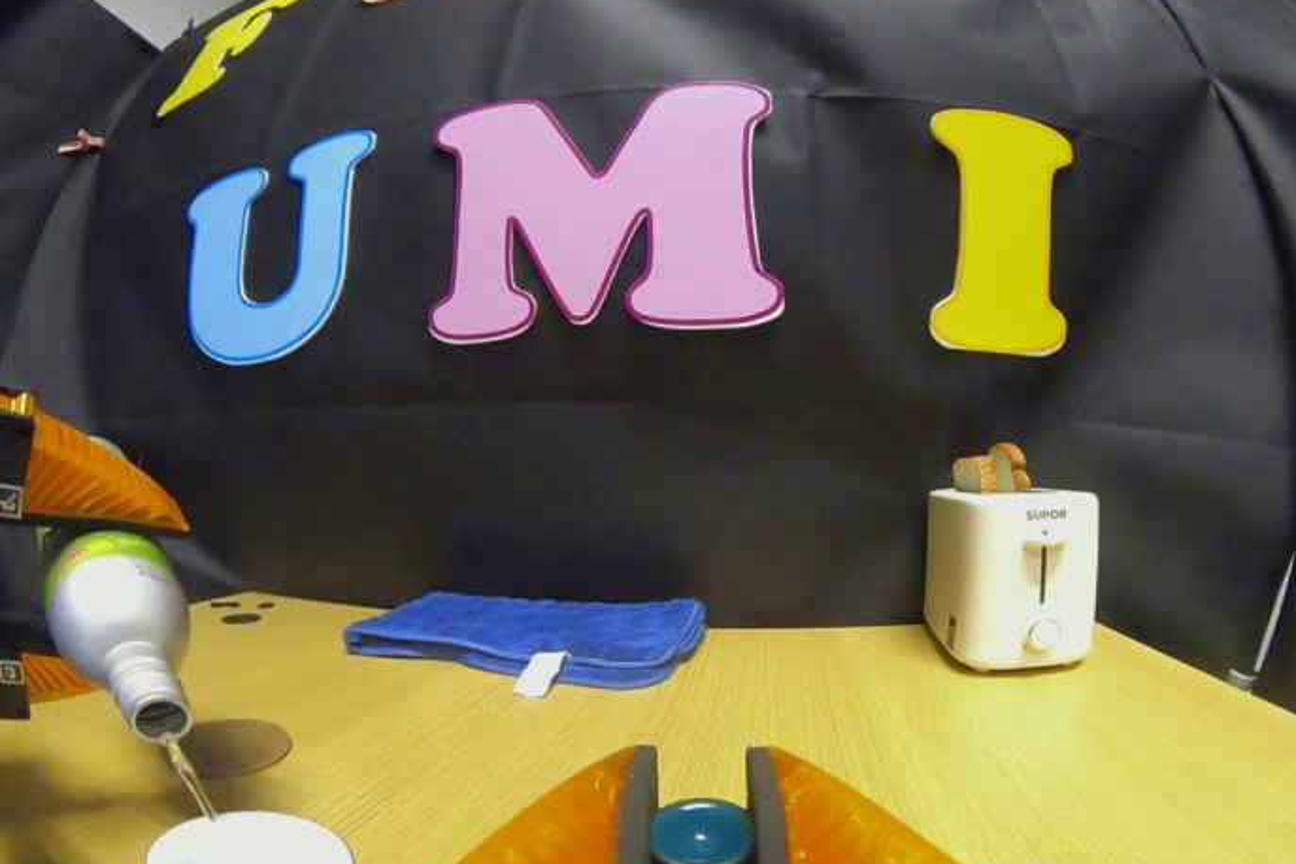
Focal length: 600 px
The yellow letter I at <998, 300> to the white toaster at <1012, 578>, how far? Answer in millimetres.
339 millimetres
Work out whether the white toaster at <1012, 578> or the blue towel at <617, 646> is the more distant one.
the blue towel
